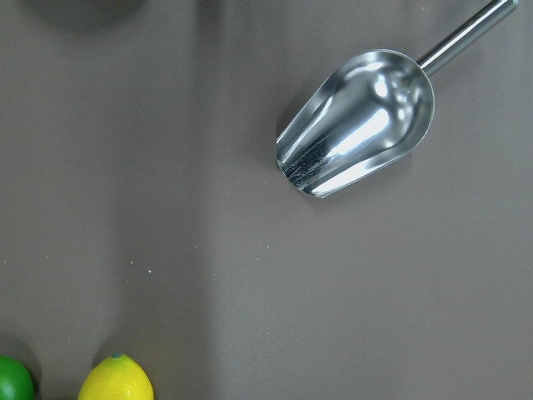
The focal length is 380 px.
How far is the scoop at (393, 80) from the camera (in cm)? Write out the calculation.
Actual size ≈ 8.1 cm
Endpoints: (365, 52), (431, 119)
Size in the image = √((431 - 365)² + (119 - 52)²) = 94 px
Distance from the camera = focal length · actual size / size in the image = 380 · 8.1 / 94 = 32.7 cm
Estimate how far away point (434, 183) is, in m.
0.378
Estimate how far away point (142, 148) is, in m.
0.371
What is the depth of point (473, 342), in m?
0.387
